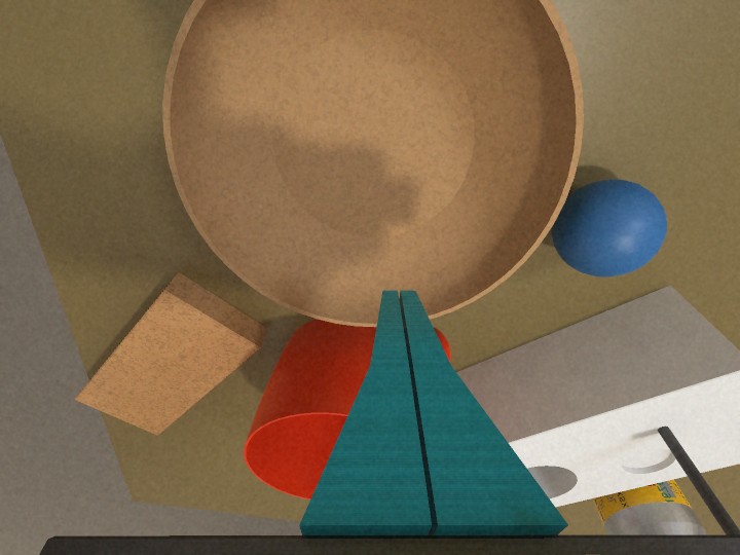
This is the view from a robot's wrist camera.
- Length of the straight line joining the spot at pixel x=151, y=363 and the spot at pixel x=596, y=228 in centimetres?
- ~25.3 cm
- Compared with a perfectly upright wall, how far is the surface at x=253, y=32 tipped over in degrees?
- ~42°
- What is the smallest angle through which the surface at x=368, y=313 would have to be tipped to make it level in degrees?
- ~83°
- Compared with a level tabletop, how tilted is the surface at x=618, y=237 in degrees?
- ~25°
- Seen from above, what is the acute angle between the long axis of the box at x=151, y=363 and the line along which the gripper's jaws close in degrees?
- ~47°
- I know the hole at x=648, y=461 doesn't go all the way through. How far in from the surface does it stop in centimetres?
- ~0.4 cm
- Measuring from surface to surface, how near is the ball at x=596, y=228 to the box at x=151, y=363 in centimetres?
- ~16.9 cm
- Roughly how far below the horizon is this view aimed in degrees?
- ~54°
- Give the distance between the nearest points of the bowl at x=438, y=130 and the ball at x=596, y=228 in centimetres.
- ~1.6 cm
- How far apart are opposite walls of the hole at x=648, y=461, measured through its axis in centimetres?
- ~2.8 cm
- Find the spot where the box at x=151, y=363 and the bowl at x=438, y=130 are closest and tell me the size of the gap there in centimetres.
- ~5.7 cm
